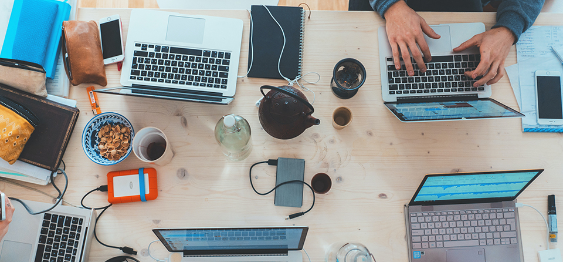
<question>what's the real distance the silver laptop located at column 180, row 56 to the brown leather case located at column 83, row 53</question>
<answer>25 cm</answer>
<question>Give me the range from the camera to the surface at column 234, row 209.</question>
<answer>89 cm</answer>
<question>In this picture, how far from the camera is the silver laptop keyboard located at column 463, row 228?</question>
<answer>88 cm</answer>
<question>Give an estimate of the distance between the notebook cover located at column 275, row 42 and the silver laptop keyboard located at column 463, row 228.</question>
<answer>72 cm</answer>
<question>Please tell me the depth of the surface at column 175, row 130 as seen from the camera.</question>
<answer>92 cm</answer>
